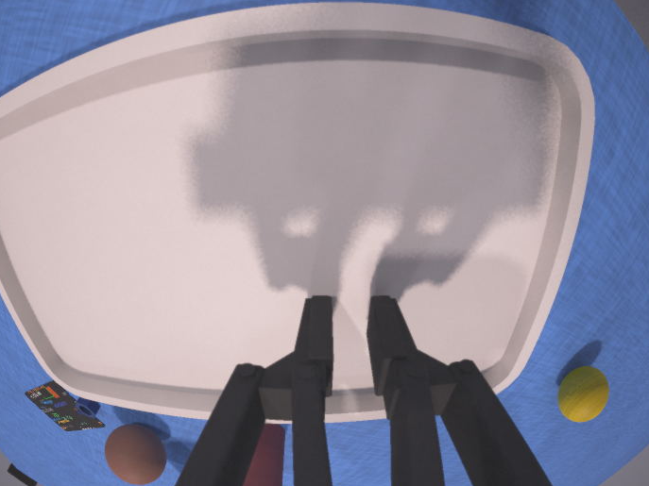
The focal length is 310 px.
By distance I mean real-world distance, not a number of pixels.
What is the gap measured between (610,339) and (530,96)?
184 millimetres

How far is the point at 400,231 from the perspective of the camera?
0.333ft

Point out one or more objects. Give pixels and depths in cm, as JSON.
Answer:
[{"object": "cylinder", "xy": [265, 467], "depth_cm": 12.4}, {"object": "ball", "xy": [135, 454], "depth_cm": 12.9}, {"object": "nut", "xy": [89, 405], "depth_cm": 14.4}, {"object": "card", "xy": [61, 408], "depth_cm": 16.0}, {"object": "tray", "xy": [284, 196], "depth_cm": 9.5}]

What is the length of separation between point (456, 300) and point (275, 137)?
91 millimetres

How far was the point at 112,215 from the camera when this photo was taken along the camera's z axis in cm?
9.5

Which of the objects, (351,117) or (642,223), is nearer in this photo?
(351,117)

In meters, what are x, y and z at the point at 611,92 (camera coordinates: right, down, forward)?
(0.121, -0.064, 0.080)

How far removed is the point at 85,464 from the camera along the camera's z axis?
21.7 cm

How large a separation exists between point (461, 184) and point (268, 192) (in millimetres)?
63

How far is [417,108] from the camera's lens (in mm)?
85

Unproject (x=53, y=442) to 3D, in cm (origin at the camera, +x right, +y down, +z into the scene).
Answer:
(-30.2, 22.3, 20.0)

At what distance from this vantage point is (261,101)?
0.083m

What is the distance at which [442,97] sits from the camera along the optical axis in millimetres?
83

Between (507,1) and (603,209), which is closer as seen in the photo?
(507,1)

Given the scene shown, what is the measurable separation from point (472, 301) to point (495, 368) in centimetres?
5.2

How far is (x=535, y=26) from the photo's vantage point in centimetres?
7.3

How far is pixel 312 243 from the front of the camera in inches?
4.04

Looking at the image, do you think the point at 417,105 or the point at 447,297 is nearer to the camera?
the point at 417,105
